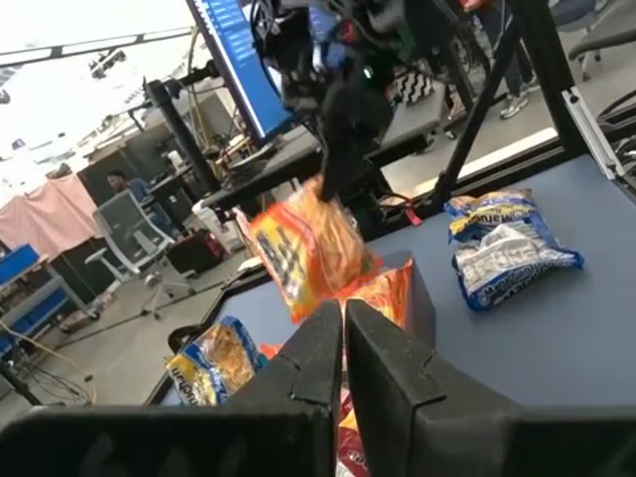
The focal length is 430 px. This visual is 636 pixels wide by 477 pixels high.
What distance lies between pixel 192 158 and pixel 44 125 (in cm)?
443.2

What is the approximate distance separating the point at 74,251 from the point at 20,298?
775mm

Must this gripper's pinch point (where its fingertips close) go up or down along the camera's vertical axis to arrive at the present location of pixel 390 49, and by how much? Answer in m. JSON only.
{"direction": "up", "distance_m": 0.209}

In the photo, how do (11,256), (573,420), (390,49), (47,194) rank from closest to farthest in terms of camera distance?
(573,420), (390,49), (11,256), (47,194)

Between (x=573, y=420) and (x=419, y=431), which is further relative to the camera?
(x=419, y=431)

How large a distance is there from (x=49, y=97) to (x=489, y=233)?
5452 millimetres

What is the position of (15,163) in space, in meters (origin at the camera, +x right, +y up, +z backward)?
(-3.430, 0.848, -4.707)

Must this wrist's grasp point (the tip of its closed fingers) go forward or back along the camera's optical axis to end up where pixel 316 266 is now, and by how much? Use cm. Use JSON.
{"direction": "forward", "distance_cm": 33.4}

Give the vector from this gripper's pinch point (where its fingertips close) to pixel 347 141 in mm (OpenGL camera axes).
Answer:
(24, 119, -328)

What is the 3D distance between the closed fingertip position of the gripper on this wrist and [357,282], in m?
0.35

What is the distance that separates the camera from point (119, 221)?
3.79m

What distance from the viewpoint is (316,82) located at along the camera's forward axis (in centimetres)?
44.4

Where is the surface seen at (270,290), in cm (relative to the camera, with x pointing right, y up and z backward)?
(-9.5, -10.5, -85.6)

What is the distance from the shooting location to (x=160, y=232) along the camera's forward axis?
3.99 m

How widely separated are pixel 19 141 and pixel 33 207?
76.1 centimetres

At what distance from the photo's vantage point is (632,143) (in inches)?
25.99

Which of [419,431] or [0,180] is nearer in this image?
[419,431]

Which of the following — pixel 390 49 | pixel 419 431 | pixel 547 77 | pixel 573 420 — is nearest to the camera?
pixel 573 420

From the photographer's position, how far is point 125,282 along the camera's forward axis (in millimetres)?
5608

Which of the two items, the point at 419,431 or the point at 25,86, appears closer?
the point at 419,431

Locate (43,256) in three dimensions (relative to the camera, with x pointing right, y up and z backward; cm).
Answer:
(-321.9, -21.0, -487.5)

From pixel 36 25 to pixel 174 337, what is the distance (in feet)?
15.19

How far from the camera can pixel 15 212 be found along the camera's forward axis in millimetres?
4791

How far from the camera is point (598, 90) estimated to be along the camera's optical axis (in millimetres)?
3040

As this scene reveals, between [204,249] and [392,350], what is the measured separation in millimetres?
4330

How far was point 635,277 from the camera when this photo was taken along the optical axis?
42.0cm

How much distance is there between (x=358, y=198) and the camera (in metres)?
0.82
